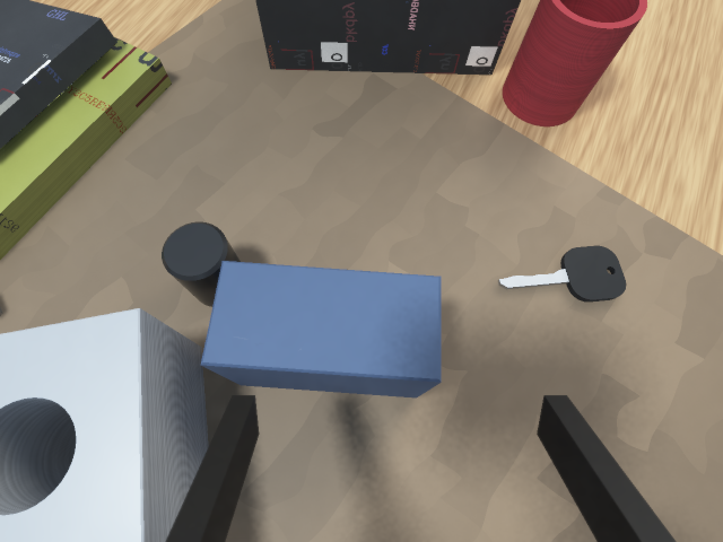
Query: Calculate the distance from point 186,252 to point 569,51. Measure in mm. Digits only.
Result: 190
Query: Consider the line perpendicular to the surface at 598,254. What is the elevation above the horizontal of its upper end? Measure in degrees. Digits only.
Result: 90
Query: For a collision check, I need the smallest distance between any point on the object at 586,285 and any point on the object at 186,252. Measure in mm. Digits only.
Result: 117
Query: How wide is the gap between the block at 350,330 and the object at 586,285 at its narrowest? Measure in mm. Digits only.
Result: 42
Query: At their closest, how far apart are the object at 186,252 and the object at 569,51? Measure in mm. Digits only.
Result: 171
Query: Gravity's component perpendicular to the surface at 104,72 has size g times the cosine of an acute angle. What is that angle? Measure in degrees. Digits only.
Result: 0
